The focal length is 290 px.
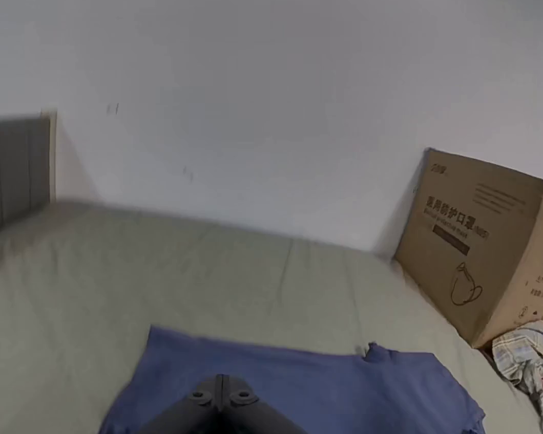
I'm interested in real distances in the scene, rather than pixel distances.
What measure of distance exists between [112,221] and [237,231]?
44.5cm

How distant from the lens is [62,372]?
0.985 ft

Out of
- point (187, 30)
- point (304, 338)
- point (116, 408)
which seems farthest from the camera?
point (187, 30)

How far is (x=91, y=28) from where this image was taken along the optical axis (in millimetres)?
838

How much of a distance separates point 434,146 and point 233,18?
3.052ft

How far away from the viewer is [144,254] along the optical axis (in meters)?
0.711

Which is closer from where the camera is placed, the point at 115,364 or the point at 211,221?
the point at 115,364

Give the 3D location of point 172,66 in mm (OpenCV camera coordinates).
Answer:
(-335, -561, 935)

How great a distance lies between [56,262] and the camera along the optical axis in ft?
1.814

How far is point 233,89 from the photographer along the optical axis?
98.5 centimetres

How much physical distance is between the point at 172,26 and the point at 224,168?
58.4 centimetres

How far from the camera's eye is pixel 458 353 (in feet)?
1.994

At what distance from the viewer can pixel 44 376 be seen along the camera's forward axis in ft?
0.915

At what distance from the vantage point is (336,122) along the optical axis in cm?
105.3

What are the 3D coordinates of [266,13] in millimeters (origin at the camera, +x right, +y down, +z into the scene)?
(11, -749, 908)

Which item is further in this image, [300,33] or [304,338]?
[300,33]

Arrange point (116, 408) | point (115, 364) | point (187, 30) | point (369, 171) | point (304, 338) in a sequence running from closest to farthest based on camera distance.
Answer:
point (116, 408) → point (115, 364) → point (304, 338) → point (187, 30) → point (369, 171)

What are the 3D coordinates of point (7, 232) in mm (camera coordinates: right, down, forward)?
(-776, 21, 617)

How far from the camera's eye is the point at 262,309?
60.7 centimetres

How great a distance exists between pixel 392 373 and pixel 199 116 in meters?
0.978

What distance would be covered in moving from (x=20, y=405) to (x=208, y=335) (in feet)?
1.105

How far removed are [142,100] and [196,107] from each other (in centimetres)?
20.8
